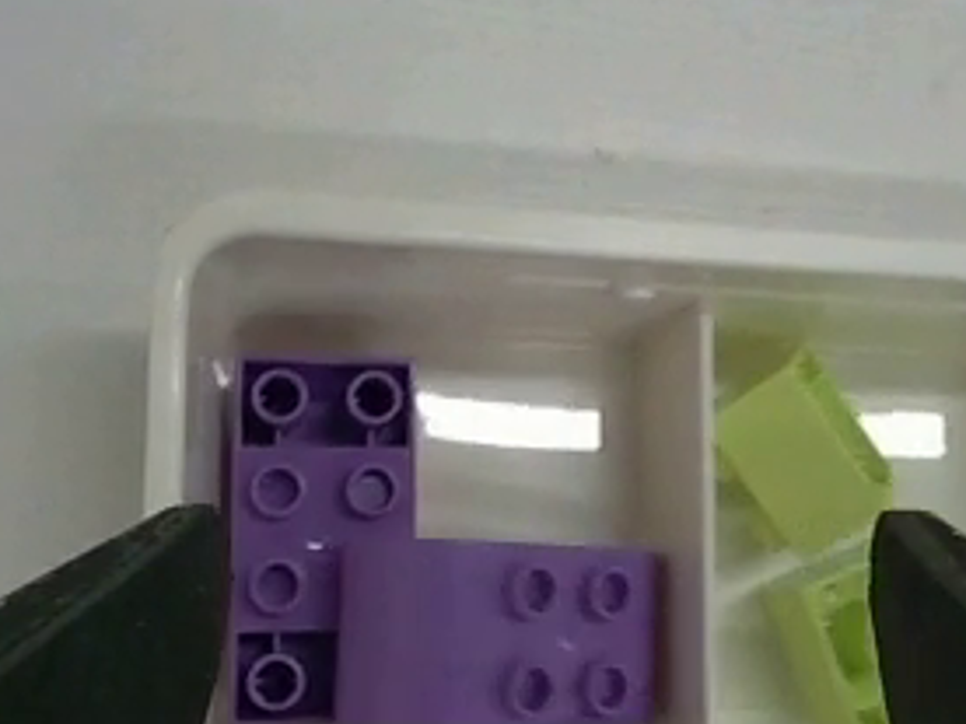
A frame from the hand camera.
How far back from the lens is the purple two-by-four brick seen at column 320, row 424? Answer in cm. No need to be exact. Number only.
24
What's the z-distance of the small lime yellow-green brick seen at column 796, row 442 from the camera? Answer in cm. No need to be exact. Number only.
24
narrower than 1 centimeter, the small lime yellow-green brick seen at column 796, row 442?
no
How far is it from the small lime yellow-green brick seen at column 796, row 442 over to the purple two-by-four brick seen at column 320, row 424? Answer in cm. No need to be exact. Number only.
8
